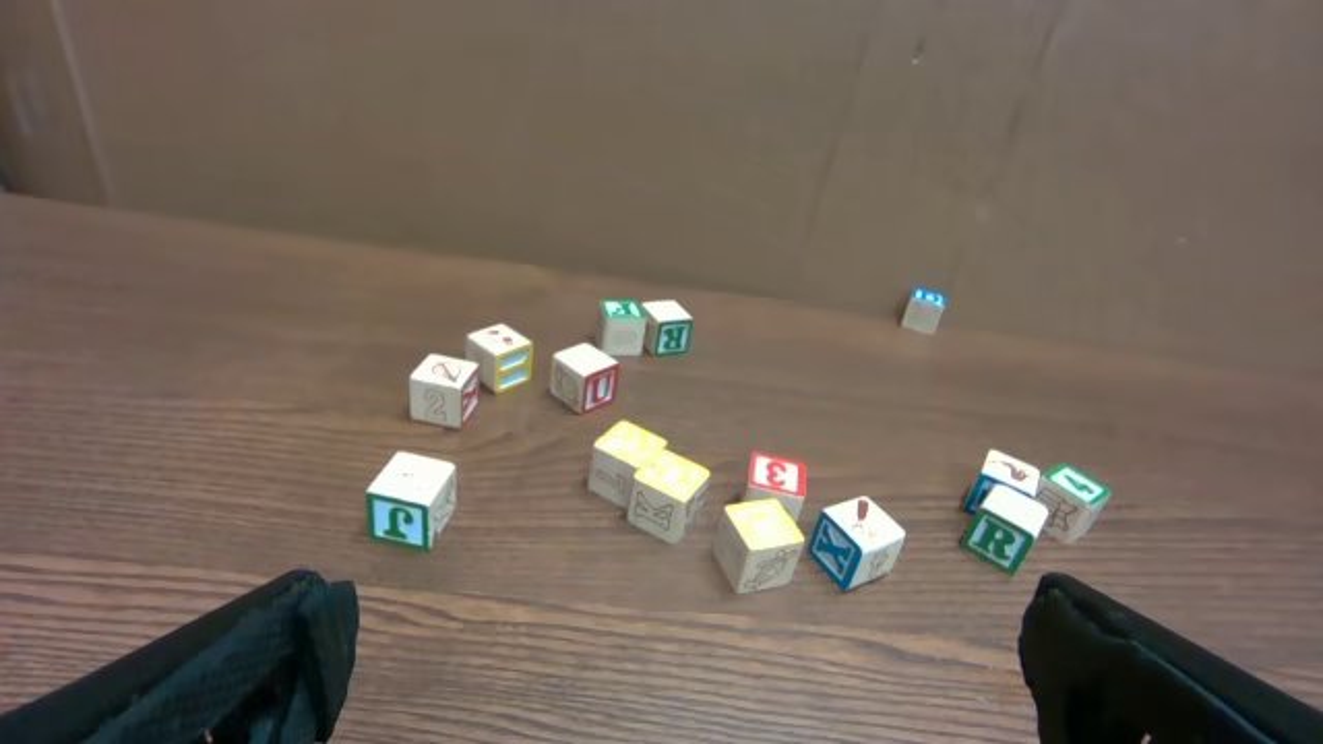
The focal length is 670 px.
If x increases rightward in the image, is the image x of the number block at (410, 492) minus the image x of the yellow cube at (759, 538) negative or positive? negative
In the camera's view, which way would the yellow cube at (759, 538) need to slide to line up with the number block at (410, 492): right or left? left
